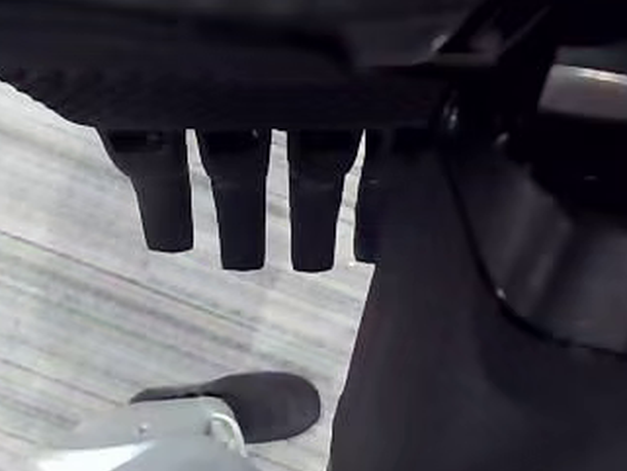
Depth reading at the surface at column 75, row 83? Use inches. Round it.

About 3 inches

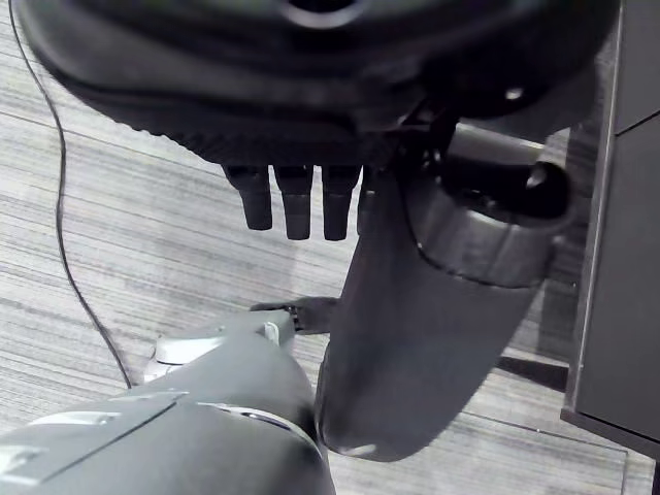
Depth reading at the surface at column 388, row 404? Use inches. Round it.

About 3 inches

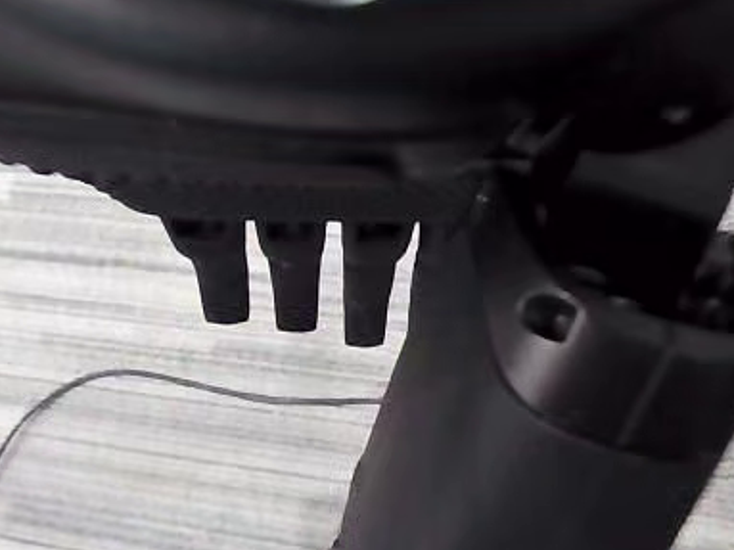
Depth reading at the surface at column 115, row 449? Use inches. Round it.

About 25 inches

